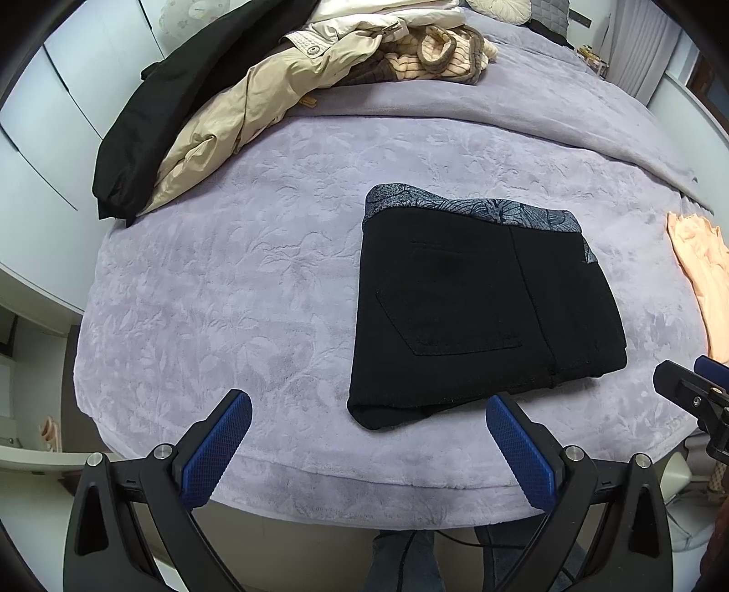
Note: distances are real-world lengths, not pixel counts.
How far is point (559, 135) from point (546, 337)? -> around 0.434 m
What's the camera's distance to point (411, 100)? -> around 0.383 m
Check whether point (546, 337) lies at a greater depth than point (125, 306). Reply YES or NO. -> NO
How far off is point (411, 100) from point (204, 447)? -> around 0.526 m
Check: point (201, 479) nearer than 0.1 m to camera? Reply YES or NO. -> YES
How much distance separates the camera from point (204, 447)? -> around 0.070 m
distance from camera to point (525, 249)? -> around 0.247 m
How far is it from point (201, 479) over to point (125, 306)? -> around 0.389 m
